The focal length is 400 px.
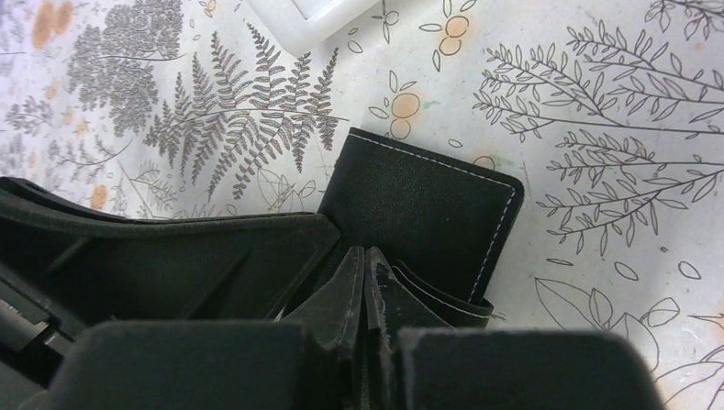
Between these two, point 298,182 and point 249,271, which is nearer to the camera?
point 249,271

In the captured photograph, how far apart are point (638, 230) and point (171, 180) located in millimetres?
239

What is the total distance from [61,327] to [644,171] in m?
0.176

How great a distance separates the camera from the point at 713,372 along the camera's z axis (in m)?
0.107

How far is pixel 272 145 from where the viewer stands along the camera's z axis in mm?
203

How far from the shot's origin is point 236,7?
0.751ft

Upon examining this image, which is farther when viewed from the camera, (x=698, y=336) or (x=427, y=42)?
(x=427, y=42)

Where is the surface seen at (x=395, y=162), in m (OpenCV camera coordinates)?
(0.013, -0.016, 0.154)

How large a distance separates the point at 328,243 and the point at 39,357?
94mm

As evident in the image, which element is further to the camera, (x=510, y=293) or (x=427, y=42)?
(x=427, y=42)

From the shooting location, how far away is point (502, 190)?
0.135 meters

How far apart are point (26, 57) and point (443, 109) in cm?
44.0

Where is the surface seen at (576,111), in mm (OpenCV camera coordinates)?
(72, -31, 131)

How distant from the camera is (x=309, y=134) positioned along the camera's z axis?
0.191 metres

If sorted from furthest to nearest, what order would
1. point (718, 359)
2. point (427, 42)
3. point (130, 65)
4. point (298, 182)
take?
point (130, 65)
point (298, 182)
point (427, 42)
point (718, 359)

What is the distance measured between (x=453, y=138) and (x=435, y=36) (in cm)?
4.4

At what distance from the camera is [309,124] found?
0.191 meters

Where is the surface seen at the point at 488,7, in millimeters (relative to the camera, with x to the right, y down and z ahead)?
(48, -76, 151)

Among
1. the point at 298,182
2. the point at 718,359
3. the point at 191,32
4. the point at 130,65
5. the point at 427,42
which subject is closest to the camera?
the point at 718,359

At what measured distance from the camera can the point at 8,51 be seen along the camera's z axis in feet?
1.357

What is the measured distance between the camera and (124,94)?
28.4 centimetres

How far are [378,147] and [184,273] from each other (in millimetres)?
84

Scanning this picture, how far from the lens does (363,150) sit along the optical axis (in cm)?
16.2
